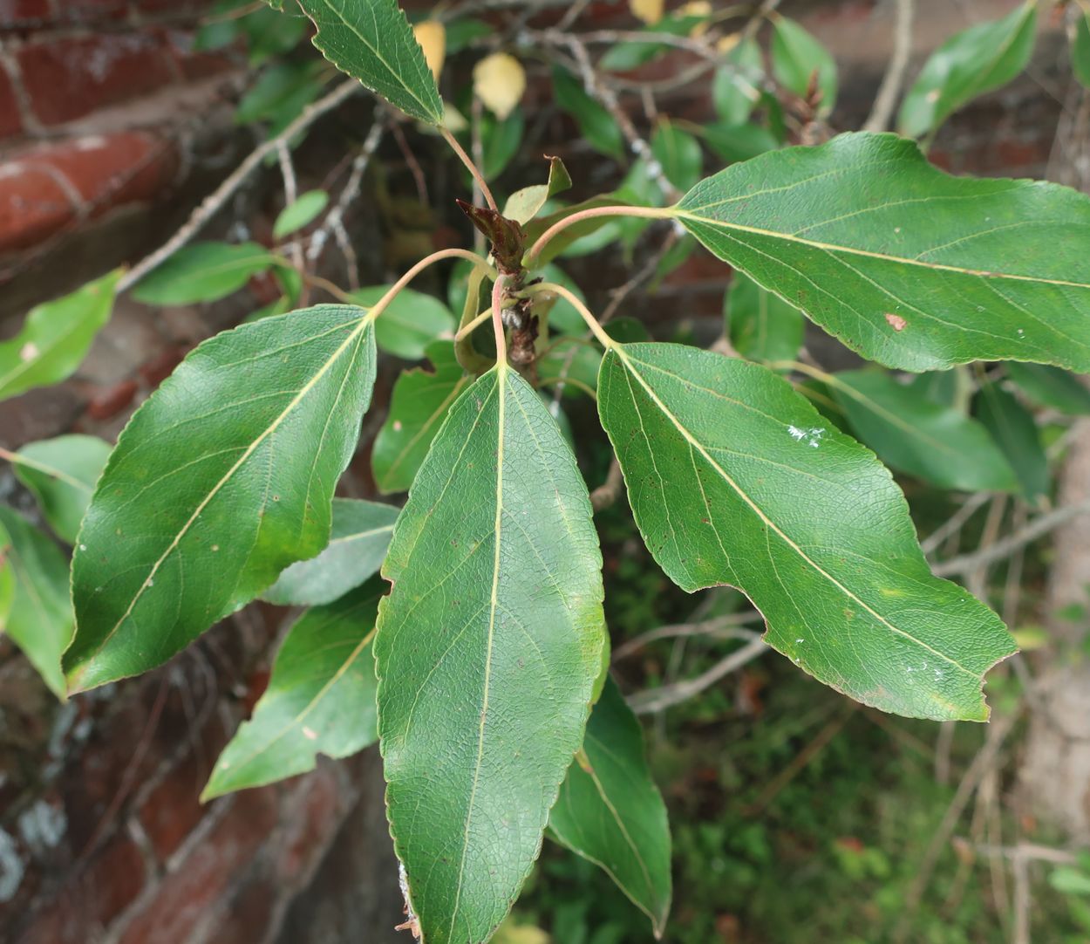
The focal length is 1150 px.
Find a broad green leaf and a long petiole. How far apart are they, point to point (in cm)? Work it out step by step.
Broad green leaf: at (792, 530), depth: about 21.6 cm
Long petiole: at (589, 216), depth: about 24.4 cm
Offset in the image plane: about 7.5 cm
Depth offset = 24.4 - 21.6 = 2.8 cm
Total distance = sqrt(offset in the image plane^2 + depth offset^2) = sqrt(7.5^2 + 2.8^2) = 8.0 cm
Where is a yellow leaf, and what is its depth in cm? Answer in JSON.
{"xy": [500, 83], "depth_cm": 44.3}
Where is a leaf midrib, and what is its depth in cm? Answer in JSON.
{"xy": [771, 523], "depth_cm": 21.6}
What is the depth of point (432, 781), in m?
0.21
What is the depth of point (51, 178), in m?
0.37
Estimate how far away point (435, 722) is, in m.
0.21
